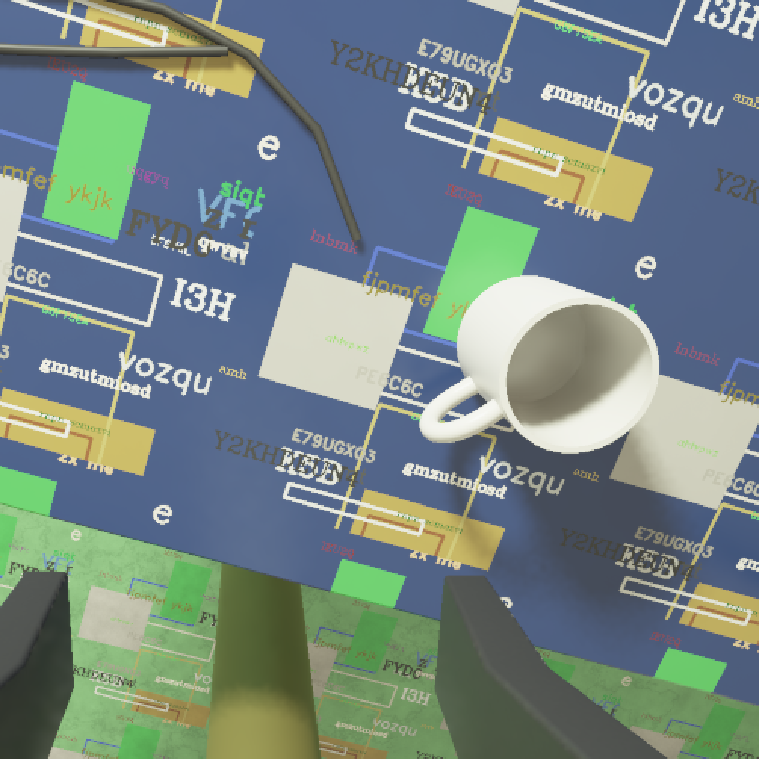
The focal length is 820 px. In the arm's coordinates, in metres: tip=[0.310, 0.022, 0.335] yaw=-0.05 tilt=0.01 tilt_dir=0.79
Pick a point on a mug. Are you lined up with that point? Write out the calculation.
Mug: at (552, 368)
Going straight down, the gripper lands at: (253, 319)
Offset right in the picture ≈ 0.164 m
Offset up in the picture ≈ -0.025 m
Picture right, in the arm's axes = (cos(yaw), sin(yaw)) = (cos(-0.05), sin(-0.05)) = (0.999, -0.050)
Picture up, in the arm's axes = (-sin(yaw), cos(yaw)) = (0.050, 0.999)
Move = offset right · picture right + offset up · picture up = 0.164 · (0.999, -0.050) + (-0.025) · (0.050, 0.999) = (0.163, -0.033) m
New position = tip + move = (0.310, 0.022) + (0.163, -0.033) = (0.473, -0.011) m
Distance to move = √(0.163² + (-0.033)²) = 0.166 m
Lined up (within 0.02 m)? 0.166 ≥ 0.02, so no
